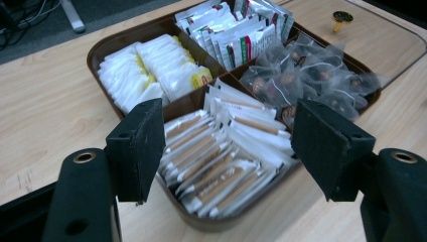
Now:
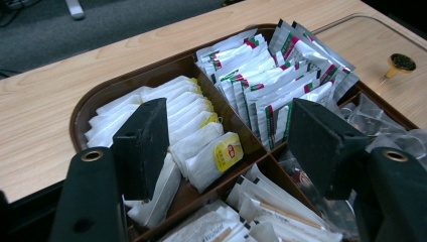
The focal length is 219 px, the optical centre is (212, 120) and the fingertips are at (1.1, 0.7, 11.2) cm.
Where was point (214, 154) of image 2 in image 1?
[191, 81]
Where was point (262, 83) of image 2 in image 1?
[223, 29]
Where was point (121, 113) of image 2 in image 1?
[122, 59]
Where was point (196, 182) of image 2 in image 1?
[177, 97]
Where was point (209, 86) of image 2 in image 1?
[188, 40]
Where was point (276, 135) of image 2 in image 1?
[236, 65]
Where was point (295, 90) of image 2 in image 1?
[249, 33]
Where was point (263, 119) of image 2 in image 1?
[226, 55]
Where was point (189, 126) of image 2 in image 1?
[172, 64]
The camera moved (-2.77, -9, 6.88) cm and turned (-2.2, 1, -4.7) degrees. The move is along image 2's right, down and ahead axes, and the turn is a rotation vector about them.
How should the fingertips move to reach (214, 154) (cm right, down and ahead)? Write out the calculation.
Match in image 1: (191, 81)
Lens distortion: small
With the camera's turn undone = (191, 81) rotated by (2.2, -1, 4.7) degrees = (191, 70)
Parallax in y = 70 - 154 = -84 px
Pixels from centre = 70 - 120 = -50 px
Depth = (focal length * move down - pixels from centre * move ahead) / parallax = (219 * (-9) - (-50) * 6.88) / (-84) = (-1971 - (-344)) / (-84) = -1627 / (-84) = 19.4 cm
Right of the camera = (x - centre x) * depth / focal length = (214 - 212) * 19.4 / 219 = 0.2 cm
Down from the camera = (y - centre y) * depth / focal length = (154 - 120) * 19.4 / 219 = 3.0 cm
From the fingertips = (right, down, depth) - fingertips = (0.2, 3.0, 19.4) - (1.1, 0.7, 11.2) = (-0.9, 2.3, 8.2) cm
Would the fingertips close on that exact spot? no
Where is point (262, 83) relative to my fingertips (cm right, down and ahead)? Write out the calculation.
Match in image 1: (223, 29)
Lens distortion: small
With the camera's turn undone = (223, 29) rotated by (2.2, -1, 4.7) degrees = (227, 20)
Parallax in y = 20 - 83 = -63 px
Pixels from centre = 20 - 120 = -100 px
Depth = (focal length * move down - pixels from centre * move ahead) / parallax = (219 * (-9) - (-100) * 6.88) / (-63) = (-1971 - (-688)) / (-63) = -1283 / (-63) = 20.4 cm
Right of the camera = (x - centre x) * depth / focal length = (262 - 212) * 20.4 / 219 = 4.7 cm
Down from the camera = (y - centre y) * depth / focal length = (83 - 120) * 20.4 / 219 = -3.4 cm
From the fingertips = (right, down, depth) - fingertips = (4.7, -3.4, 20.4) - (1.1, 0.7, 11.2) = (3.6, -4.1, 9.2) cm
Would the fingertips close on that exact spot? no
